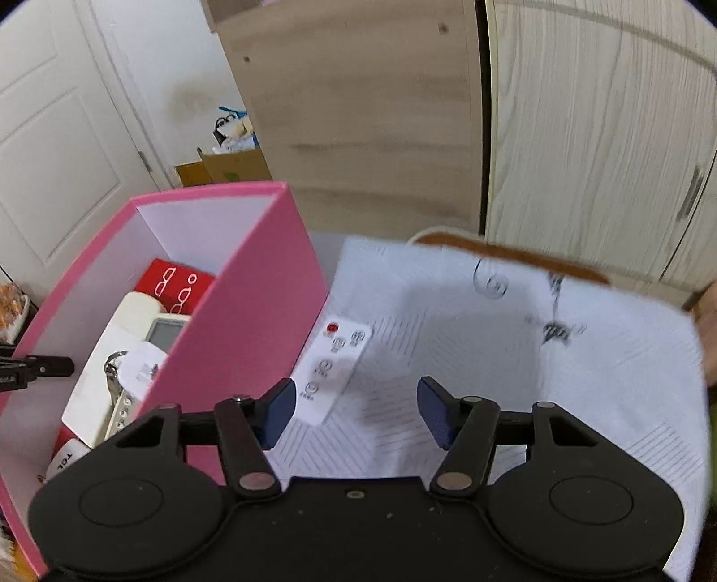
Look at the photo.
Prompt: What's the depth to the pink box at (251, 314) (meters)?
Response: 0.188 m

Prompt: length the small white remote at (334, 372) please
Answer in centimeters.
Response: 8.6 cm

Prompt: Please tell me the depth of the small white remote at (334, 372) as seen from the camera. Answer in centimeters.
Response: 23.9 cm

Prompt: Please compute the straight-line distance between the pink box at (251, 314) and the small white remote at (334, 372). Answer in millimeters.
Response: 80 mm

